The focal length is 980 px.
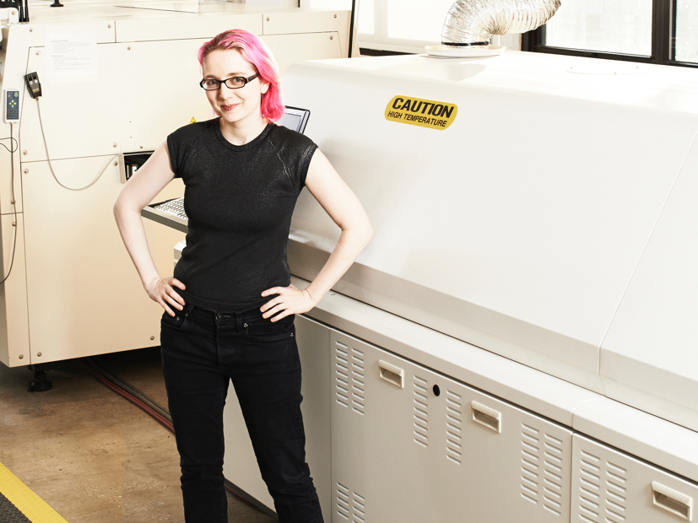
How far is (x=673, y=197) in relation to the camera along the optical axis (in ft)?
5.46

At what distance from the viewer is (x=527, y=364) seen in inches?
73.0

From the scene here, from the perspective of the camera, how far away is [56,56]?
11.5 ft

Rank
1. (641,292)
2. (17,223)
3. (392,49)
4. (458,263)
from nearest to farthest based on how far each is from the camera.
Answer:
1. (641,292)
2. (458,263)
3. (17,223)
4. (392,49)

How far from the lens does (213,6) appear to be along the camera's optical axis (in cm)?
434

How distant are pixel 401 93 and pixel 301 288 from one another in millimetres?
534

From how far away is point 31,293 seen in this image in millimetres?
3680

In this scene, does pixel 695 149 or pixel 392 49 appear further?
pixel 392 49

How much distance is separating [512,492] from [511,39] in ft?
8.74

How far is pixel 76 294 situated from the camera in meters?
3.79

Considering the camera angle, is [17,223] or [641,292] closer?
[641,292]

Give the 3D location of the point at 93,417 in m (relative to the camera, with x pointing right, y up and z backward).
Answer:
(-0.97, -0.60, -3.66)

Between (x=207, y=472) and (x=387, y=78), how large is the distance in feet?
3.42

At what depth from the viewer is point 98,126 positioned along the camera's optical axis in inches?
144

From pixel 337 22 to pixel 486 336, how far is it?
2.46m

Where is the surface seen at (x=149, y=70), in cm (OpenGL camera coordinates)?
(-76, 73, -370)

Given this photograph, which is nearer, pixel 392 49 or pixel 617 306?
pixel 617 306

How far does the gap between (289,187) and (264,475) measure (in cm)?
71

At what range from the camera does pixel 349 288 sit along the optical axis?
2311mm

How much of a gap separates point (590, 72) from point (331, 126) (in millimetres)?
622

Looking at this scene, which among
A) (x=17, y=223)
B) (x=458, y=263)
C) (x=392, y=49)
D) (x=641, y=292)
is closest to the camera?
(x=641, y=292)

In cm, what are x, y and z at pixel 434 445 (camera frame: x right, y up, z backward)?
(17, -38, -204)

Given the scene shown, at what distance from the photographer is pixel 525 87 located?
2.05 meters
